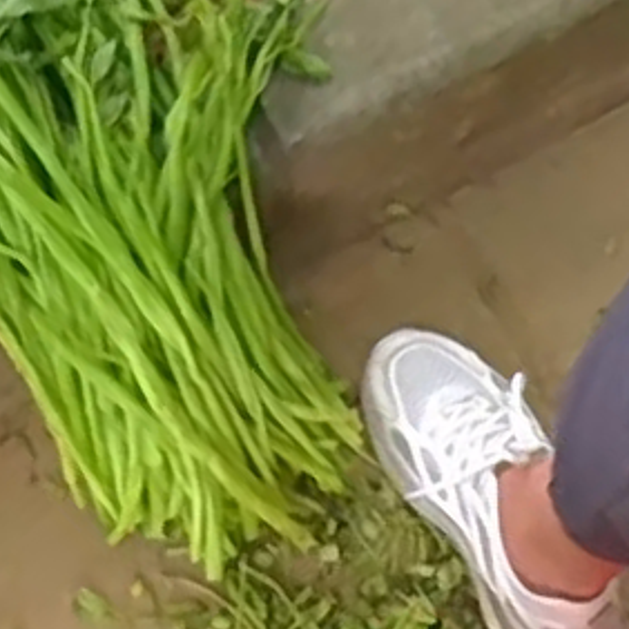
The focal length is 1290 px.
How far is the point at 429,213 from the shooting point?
897 millimetres

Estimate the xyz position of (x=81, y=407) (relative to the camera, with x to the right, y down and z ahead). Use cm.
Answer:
(-13.5, 5.4, 74.0)

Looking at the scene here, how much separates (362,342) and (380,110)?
16.4 cm

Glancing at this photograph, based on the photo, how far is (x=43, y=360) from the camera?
0.730 metres

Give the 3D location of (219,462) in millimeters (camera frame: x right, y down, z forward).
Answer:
(-54, 84, 724)

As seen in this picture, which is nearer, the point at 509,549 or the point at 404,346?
the point at 509,549

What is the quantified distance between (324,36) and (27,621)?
0.406 metres

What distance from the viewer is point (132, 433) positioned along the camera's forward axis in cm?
72.8

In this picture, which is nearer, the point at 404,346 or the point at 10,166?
the point at 10,166

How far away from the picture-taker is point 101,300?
0.693 m

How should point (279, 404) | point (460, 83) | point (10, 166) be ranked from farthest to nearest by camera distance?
point (460, 83) → point (279, 404) → point (10, 166)

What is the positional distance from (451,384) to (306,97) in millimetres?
195

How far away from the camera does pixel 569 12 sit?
818 millimetres

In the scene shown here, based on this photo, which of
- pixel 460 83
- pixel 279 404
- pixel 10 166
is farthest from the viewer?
pixel 460 83

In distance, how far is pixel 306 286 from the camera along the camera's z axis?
2.894ft

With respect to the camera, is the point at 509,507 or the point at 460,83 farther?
the point at 460,83

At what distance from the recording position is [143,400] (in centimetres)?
70.8

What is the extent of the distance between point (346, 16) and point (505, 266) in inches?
7.90

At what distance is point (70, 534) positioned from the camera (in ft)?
2.685

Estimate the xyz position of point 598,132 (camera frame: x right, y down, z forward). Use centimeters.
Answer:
(19.5, -12.3, 91.7)

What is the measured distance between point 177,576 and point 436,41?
36.6cm

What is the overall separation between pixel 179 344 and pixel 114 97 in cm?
13.6

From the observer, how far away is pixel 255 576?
2.636ft
